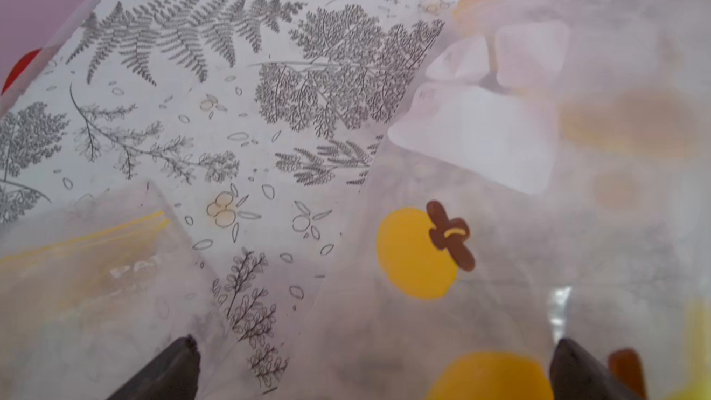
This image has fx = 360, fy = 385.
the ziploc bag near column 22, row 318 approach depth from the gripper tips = 1.7 in.
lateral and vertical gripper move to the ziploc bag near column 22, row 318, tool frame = 5.9 in to the left, 1.6 in down.
